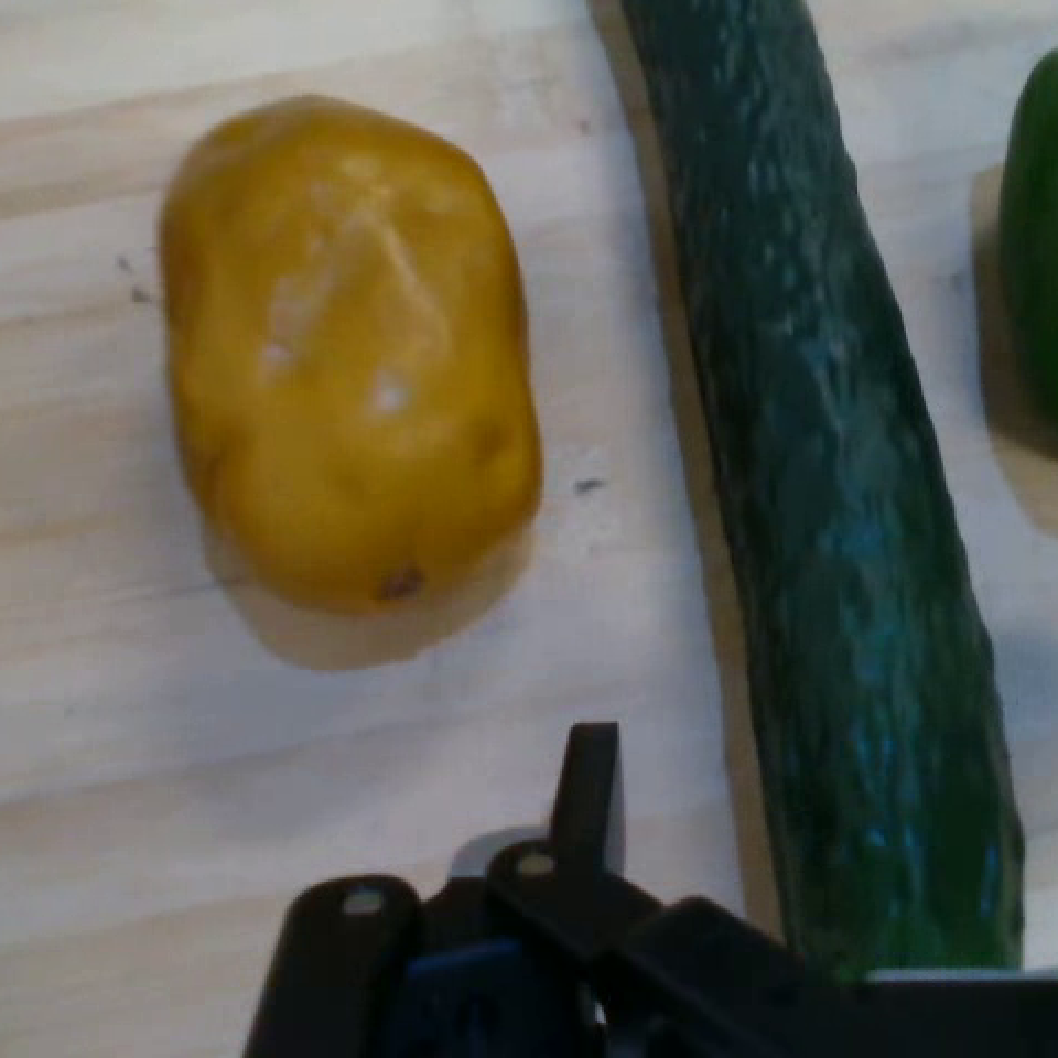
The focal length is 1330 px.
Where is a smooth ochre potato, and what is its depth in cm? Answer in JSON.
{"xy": [342, 353], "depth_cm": 20.0}
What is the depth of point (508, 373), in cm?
21.1
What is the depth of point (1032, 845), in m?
0.221
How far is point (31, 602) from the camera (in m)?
0.243
